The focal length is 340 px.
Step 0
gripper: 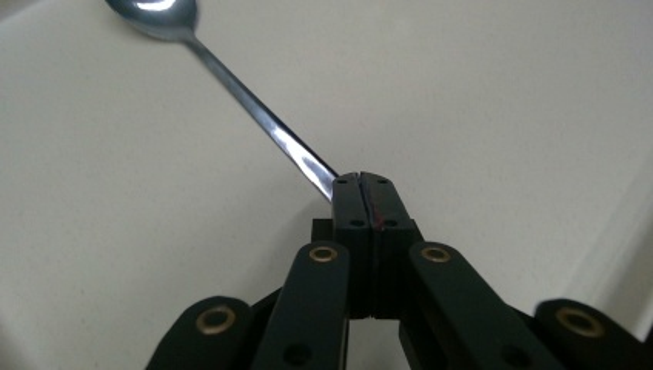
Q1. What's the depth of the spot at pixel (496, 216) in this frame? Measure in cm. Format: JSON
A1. {"estimate_cm": 12.0}

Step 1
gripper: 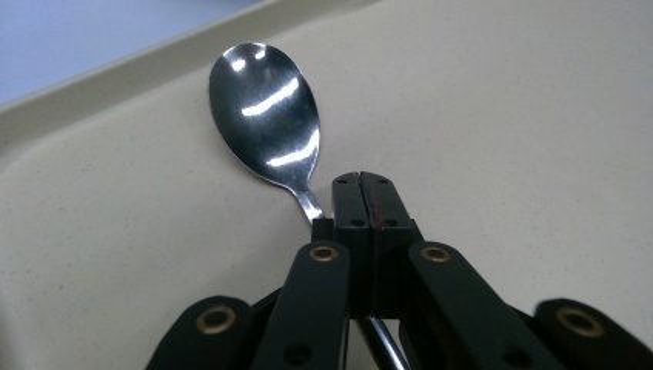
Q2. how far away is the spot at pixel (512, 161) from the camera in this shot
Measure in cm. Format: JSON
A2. {"estimate_cm": 13.3}

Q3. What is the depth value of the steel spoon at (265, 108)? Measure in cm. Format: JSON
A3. {"estimate_cm": 9.9}

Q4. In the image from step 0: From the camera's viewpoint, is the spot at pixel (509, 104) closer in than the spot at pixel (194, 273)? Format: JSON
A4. {"estimate": false}

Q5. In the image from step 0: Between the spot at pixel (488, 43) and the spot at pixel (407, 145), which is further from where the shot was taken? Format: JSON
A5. {"estimate": "spot at pixel (488, 43)"}

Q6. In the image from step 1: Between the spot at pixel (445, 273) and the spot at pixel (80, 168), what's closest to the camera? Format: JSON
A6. {"estimate": "spot at pixel (445, 273)"}

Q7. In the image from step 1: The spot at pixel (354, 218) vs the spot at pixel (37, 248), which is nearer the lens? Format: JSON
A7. {"estimate": "spot at pixel (354, 218)"}

